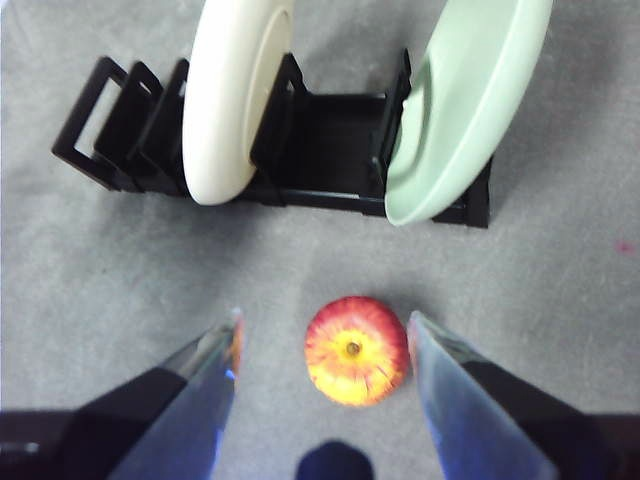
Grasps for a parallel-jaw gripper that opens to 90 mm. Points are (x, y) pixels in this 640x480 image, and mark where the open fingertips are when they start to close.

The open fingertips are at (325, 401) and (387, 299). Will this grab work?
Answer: Yes

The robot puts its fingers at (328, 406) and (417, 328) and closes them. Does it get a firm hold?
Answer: Yes

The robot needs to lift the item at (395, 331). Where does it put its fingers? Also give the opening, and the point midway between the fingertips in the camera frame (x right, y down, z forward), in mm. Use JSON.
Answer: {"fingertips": [[327, 410], [395, 297]], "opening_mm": 90, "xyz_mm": [24, 79, 311]}

